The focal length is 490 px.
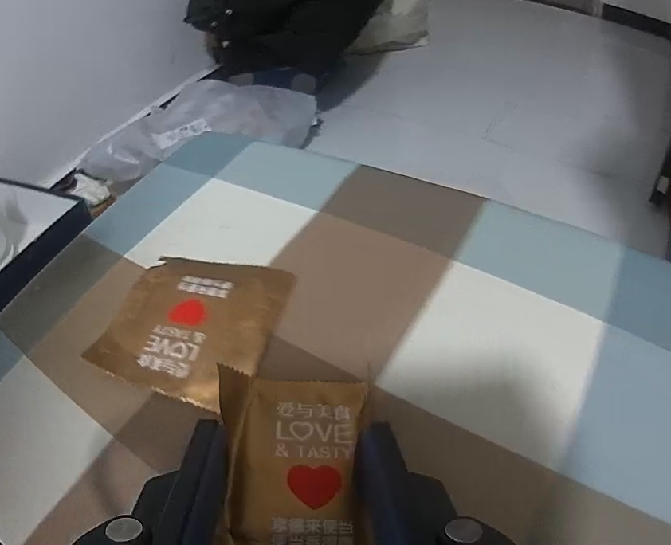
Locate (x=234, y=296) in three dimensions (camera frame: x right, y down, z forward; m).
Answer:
(-0.037, 0.009, 0.179)

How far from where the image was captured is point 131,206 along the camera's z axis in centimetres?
23.6

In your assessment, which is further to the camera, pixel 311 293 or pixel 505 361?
pixel 311 293

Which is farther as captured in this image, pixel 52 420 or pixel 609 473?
pixel 52 420

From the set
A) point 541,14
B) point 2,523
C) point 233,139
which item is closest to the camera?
point 2,523

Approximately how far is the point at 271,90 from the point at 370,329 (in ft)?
3.202

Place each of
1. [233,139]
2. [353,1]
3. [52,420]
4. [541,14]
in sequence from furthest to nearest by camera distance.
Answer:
[541,14] > [353,1] > [233,139] > [52,420]

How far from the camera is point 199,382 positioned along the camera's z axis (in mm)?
154

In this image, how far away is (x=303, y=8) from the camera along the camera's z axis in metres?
0.931

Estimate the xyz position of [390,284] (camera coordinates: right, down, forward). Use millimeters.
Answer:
(21, 4, 186)

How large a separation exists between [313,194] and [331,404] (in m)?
0.116

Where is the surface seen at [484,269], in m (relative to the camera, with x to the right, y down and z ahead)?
(0.058, -0.002, 0.186)

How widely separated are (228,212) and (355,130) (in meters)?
0.935

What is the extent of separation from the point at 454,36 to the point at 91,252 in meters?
1.646

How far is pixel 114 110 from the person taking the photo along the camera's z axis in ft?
3.364

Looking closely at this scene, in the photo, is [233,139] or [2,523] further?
[233,139]

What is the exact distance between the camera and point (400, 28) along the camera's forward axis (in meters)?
1.345

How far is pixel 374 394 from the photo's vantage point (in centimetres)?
15.4

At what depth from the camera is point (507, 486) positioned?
0.129 meters

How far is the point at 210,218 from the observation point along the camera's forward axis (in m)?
0.222

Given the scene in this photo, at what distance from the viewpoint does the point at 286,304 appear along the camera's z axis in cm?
18.0

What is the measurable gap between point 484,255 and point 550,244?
31mm

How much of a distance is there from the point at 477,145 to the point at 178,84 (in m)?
0.763
